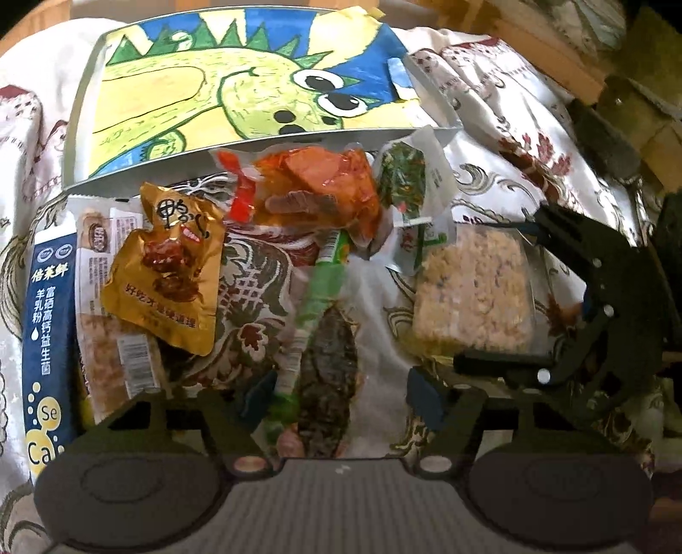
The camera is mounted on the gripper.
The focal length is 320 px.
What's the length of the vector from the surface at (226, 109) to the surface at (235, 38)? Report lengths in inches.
5.5 inches

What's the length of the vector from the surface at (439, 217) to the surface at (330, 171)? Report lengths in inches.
2.9 inches

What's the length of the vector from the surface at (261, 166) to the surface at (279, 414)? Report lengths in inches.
5.4 inches

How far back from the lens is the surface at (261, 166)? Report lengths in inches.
6.8 inches

